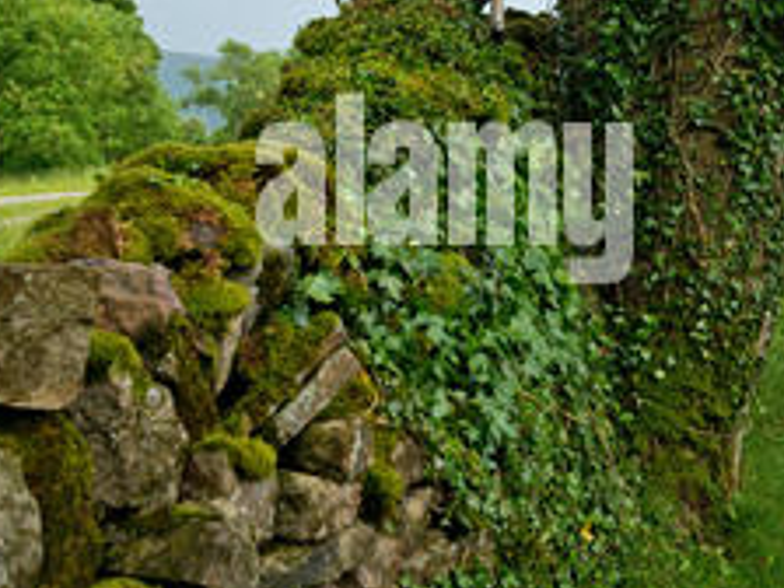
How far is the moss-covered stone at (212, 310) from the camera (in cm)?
371.5
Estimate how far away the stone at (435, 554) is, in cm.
452.3
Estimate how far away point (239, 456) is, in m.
3.432
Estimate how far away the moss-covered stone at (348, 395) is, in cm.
419.9
